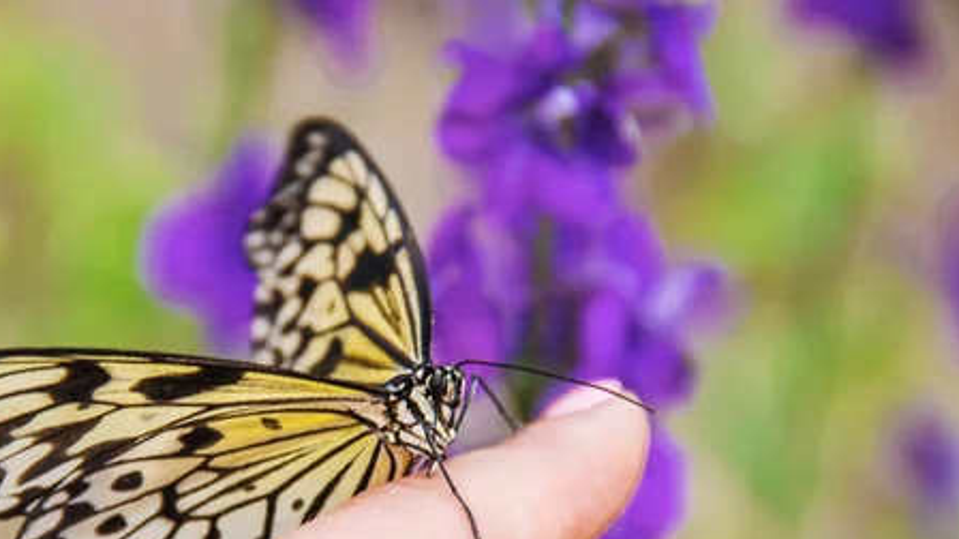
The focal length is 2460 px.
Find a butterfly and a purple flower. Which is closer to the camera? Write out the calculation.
Butterfly: at (180, 420), depth: about 28.7 cm
Purple flower: at (212, 247), depth: about 40.9 cm
Compare the depths: 28.7 < 40.9
Answer: butterfly
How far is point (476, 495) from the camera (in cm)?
26.4
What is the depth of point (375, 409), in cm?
28.9
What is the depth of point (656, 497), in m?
0.334
